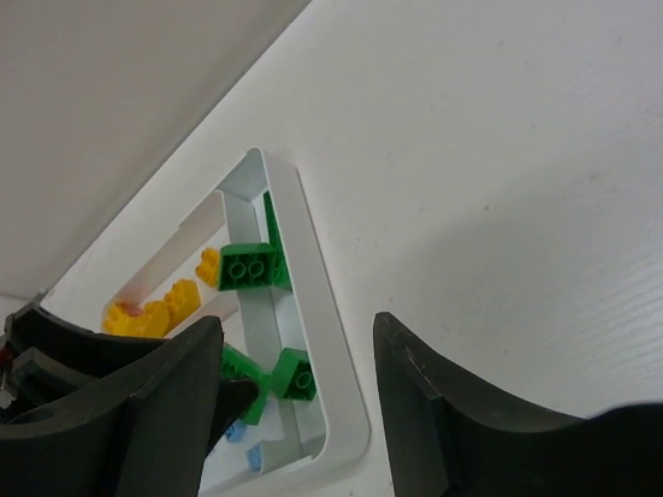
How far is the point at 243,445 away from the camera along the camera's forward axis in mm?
381

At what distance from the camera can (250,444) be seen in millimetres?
375

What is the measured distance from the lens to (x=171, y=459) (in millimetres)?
93

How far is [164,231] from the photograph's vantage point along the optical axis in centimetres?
59.0

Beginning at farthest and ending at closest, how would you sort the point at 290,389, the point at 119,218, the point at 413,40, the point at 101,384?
the point at 119,218 → the point at 413,40 → the point at 290,389 → the point at 101,384

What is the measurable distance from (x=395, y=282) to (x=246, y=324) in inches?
4.82

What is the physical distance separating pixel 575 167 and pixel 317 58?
28.3cm

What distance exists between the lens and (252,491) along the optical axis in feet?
1.056

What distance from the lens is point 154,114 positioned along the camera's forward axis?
611 mm

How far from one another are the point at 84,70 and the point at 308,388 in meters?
0.449

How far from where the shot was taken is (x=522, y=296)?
0.268 meters

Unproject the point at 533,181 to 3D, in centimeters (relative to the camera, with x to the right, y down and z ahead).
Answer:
(11.8, -3.9, 28.2)

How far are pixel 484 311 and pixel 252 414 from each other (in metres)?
0.147

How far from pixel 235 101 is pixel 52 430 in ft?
1.754

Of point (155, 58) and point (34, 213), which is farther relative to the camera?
point (34, 213)

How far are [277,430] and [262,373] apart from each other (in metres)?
0.111

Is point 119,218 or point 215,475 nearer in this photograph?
point 215,475

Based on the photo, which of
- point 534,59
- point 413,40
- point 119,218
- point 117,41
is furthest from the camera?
point 119,218

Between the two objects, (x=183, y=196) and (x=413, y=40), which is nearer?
(x=413, y=40)

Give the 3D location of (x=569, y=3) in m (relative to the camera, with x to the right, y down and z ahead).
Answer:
(0.146, -0.150, 0.298)

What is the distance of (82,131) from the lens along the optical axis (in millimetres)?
608

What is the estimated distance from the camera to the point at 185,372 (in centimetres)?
10.4

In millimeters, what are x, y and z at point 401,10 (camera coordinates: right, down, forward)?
(58, -198, 402)
